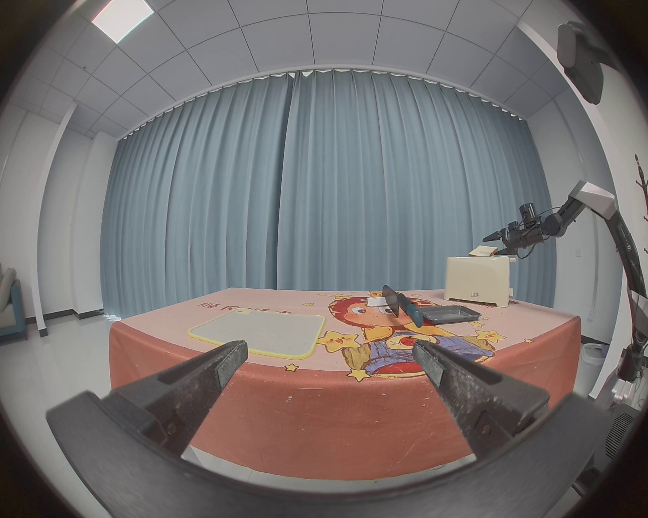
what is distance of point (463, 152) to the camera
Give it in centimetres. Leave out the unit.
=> 120
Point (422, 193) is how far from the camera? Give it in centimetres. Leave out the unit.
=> 125
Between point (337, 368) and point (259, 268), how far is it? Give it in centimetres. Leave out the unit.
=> 118
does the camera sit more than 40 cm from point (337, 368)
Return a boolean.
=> false
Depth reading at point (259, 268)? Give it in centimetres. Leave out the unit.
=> 128
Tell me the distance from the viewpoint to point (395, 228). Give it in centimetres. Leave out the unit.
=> 126
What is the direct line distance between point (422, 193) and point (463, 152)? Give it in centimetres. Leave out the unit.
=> 69
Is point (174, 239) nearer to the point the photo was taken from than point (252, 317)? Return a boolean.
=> false
